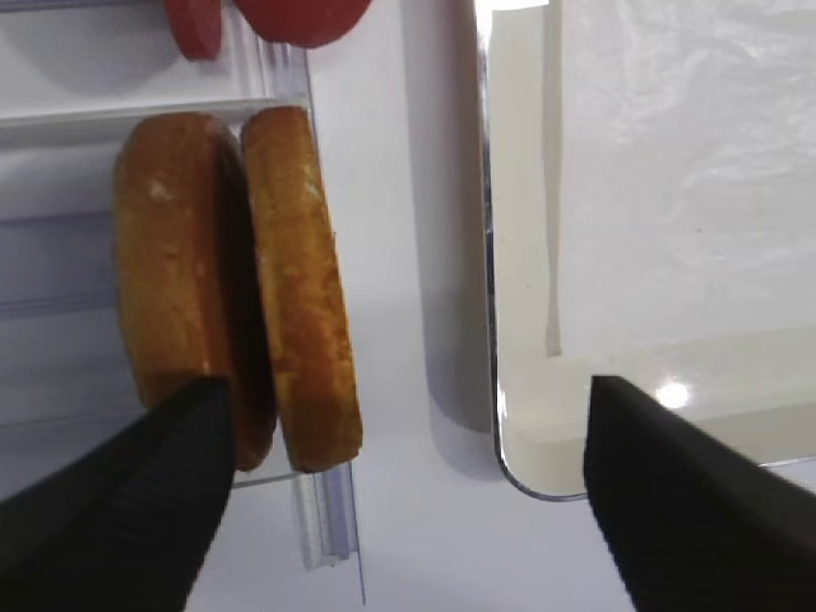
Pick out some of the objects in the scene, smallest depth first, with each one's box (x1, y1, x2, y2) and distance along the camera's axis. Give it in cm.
1. brown bread slice: [115, 113, 275, 470]; 13.1 cm
2. brown bread slice: [242, 107, 362, 472]; 13.3 cm
3. white paper sheet: [558, 0, 816, 354]; 24.6 cm
4. white tray: [476, 0, 816, 501]; 27.4 cm

